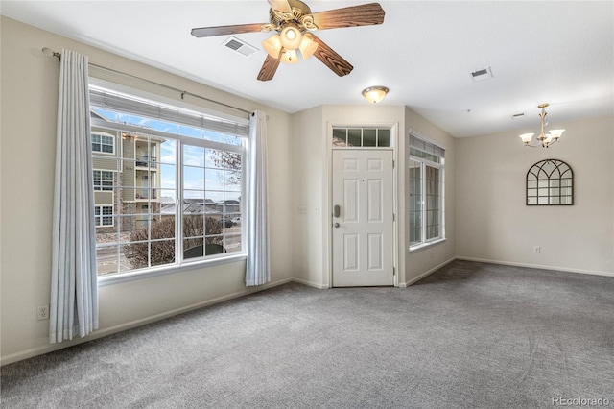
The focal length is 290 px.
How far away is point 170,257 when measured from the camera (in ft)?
10.9

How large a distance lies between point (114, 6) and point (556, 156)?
674 centimetres

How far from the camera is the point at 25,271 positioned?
2.29 m

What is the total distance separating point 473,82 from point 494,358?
2.93 m

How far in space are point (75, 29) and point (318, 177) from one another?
3.02m

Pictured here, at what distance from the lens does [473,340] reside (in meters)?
2.55

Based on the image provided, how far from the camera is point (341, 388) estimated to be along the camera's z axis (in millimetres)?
1902

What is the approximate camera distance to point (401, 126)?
13.8ft

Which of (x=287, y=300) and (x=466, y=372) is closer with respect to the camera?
(x=466, y=372)

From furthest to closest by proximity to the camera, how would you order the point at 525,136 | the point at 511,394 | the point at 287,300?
the point at 525,136
the point at 287,300
the point at 511,394

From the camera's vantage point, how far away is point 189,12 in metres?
2.21

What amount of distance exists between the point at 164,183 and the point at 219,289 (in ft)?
4.77

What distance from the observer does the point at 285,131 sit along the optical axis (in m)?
4.52

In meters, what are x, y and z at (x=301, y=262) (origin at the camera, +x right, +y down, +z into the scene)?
(-0.08, 0.91, 4.50)

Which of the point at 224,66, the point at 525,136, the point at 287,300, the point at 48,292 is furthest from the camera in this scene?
the point at 525,136

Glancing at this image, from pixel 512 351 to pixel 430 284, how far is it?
78.5 inches

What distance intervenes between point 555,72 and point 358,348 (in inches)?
142

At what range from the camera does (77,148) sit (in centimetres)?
244

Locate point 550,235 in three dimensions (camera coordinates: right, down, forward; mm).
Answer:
(4500, 577, 5297)

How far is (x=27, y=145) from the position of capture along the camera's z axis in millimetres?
2295

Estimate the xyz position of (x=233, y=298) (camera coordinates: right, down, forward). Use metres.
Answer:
(-0.96, 1.23, 3.75)

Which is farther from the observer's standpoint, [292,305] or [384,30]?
[292,305]
